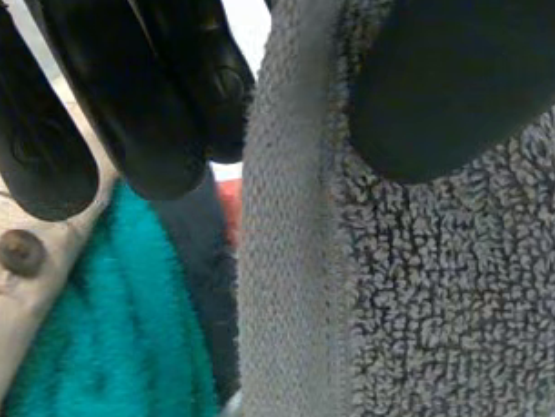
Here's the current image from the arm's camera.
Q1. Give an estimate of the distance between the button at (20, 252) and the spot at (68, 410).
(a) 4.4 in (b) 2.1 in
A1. (b) 2.1 in

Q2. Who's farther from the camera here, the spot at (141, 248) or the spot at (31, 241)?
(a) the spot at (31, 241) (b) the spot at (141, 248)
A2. (b) the spot at (141, 248)

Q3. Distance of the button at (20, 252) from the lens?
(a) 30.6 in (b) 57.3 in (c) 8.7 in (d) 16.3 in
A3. (c) 8.7 in

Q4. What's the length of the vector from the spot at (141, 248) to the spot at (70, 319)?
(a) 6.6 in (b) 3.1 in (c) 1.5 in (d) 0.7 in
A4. (c) 1.5 in

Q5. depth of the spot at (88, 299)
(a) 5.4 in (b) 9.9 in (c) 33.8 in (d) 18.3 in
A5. (b) 9.9 in

